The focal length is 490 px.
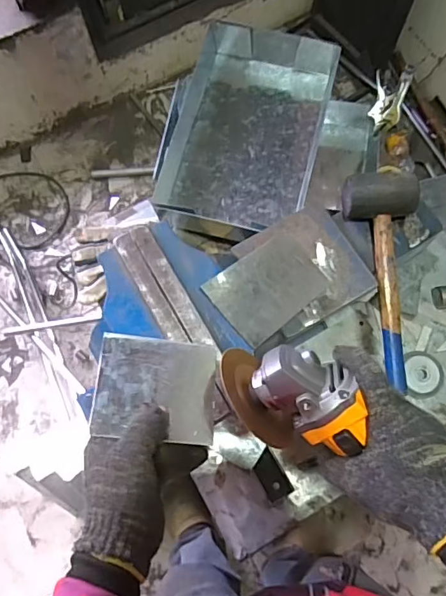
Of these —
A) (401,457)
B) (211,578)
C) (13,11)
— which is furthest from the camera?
(13,11)

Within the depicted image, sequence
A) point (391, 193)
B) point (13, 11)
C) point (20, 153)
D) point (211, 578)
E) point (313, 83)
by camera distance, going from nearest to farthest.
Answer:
point (391, 193), point (211, 578), point (313, 83), point (13, 11), point (20, 153)

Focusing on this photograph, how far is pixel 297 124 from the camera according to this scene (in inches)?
34.06

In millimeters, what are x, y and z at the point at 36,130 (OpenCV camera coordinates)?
(-568, -511, 1499)

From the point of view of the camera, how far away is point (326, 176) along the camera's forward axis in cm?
96.5

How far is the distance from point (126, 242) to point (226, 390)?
10.20 inches

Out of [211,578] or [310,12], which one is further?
[310,12]

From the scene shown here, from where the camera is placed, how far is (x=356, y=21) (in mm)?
1487

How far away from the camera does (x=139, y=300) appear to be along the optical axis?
0.59 metres

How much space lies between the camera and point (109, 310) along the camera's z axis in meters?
0.60

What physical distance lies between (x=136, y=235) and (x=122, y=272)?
49 mm

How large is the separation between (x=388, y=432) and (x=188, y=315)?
0.26 meters

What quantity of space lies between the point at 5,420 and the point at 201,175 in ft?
2.98

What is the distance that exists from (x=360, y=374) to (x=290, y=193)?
47.6 centimetres

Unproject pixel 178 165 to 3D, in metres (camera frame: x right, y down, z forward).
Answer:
(-0.076, -0.227, 0.837)

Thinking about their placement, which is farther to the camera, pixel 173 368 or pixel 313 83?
pixel 313 83

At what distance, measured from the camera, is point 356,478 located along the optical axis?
0.42 meters

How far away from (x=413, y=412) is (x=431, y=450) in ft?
0.11

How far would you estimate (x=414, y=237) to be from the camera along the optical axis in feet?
2.36

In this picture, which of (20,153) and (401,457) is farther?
(20,153)

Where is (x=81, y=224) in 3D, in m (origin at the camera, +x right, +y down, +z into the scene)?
(-0.424, -0.221, 1.470)

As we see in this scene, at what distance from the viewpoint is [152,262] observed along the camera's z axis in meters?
0.59

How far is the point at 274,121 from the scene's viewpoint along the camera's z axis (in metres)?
0.87
